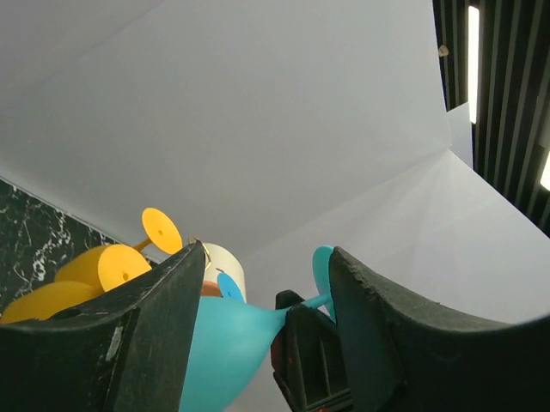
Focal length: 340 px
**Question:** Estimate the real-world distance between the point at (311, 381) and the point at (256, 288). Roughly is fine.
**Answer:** ~876mm.

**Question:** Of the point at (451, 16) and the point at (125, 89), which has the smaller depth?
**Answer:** The point at (125, 89).

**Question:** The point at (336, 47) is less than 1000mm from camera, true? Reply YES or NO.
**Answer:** YES.

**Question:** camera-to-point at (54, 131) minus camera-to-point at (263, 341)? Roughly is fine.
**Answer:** ~472mm.

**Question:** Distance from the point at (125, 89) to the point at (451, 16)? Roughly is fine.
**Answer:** ~3125mm.

